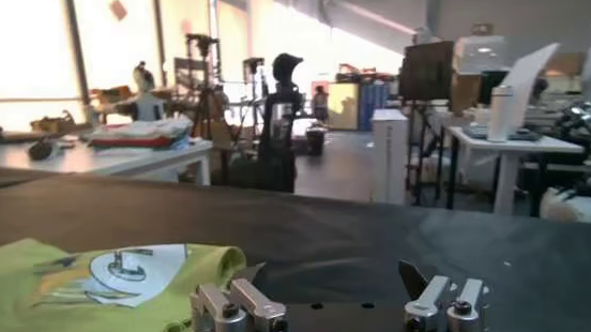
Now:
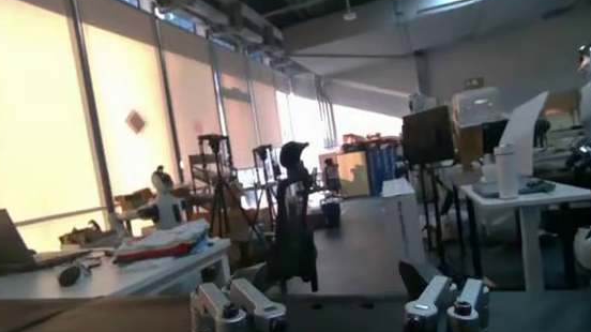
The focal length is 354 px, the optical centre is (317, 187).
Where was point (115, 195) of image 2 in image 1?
[91, 87]
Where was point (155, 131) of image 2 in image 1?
[139, 23]
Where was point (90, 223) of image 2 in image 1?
[63, 112]
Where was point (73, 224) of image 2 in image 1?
[45, 111]
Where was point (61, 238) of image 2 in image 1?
[32, 123]
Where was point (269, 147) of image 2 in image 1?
[261, 60]
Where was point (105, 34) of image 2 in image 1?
out of view
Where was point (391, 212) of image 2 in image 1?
[379, 137]
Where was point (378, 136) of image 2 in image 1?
[374, 71]
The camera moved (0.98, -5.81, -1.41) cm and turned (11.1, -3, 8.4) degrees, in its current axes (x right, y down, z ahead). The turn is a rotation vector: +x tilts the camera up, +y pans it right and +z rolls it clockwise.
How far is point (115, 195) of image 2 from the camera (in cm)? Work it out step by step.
Same point in image 1: (91, 87)
Lens distortion: small
Without the rotation = (91, 87) rotated by (-11.1, 3, -8.4) degrees = (115, 190)
Shift in y = 190 − 195 = -5 px, too small to triangulate
Depth by eye ≈ 422.0 cm
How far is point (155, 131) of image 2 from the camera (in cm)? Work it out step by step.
Same point in image 1: (139, 23)
Lens distortion: small
Without the rotation = (139, 23) rotated by (-11.1, 3, -8.4) degrees = (156, 126)
Shift in y = 126 − 131 = -5 px, too small to triangulate
Depth by eye ≈ 496.0 cm
